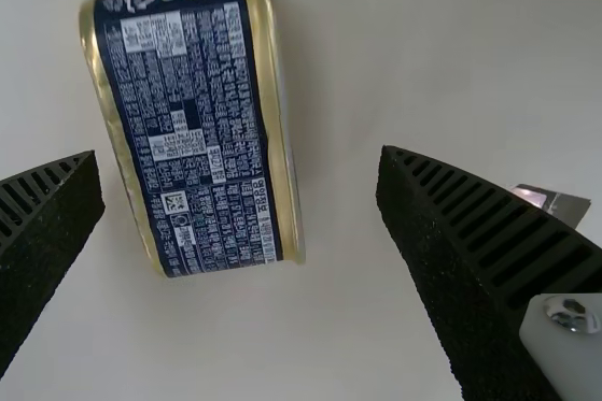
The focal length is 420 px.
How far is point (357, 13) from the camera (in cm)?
16.4
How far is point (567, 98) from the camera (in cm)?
19.5
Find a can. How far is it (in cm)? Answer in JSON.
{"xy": [182, 56], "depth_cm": 10.9}
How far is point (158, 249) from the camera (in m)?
0.13
